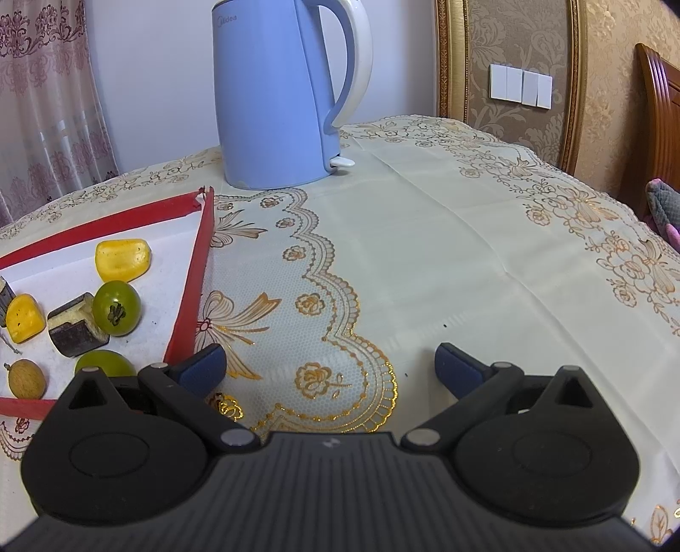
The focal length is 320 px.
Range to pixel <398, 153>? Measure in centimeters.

40.2 centimeters, roughly.

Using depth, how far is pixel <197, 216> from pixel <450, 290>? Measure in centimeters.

roughly 21.0 centimeters

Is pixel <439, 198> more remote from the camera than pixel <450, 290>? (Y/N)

Y

